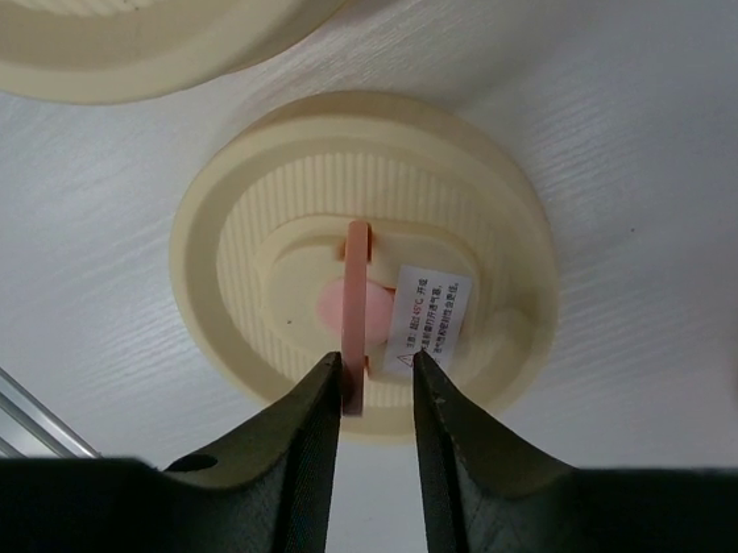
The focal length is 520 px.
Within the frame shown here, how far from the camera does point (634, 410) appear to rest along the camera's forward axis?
0.572 ft

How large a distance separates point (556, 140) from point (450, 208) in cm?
3.3

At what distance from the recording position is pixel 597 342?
162 mm

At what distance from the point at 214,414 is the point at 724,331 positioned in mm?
192

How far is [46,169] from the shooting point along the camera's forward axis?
0.17 meters

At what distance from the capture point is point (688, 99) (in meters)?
0.12

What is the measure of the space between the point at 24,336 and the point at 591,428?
229 mm

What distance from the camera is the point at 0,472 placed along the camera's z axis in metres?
0.04

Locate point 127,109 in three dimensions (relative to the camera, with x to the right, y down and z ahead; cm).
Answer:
(-7.0, -4.8, 15.2)

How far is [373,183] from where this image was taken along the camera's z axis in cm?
13.4

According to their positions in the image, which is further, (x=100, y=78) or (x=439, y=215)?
(x=439, y=215)

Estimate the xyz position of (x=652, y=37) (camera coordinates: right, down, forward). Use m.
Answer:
(0.065, -0.055, 0.116)

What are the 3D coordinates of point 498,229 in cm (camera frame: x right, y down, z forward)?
(3.3, -1.2, 13.2)

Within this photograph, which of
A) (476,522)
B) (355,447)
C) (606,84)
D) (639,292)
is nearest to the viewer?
(476,522)

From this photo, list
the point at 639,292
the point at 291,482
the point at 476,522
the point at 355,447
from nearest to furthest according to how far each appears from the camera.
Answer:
the point at 476,522 < the point at 291,482 < the point at 639,292 < the point at 355,447

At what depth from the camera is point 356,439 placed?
0.599 ft

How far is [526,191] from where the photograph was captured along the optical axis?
13.4cm

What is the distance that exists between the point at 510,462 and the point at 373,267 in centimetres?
7.7

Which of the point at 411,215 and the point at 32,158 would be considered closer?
the point at 411,215

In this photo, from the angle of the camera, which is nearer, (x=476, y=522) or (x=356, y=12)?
(x=476, y=522)

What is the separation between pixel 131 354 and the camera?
21.0 centimetres

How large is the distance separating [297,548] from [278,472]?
0.02 meters

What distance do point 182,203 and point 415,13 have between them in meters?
0.08
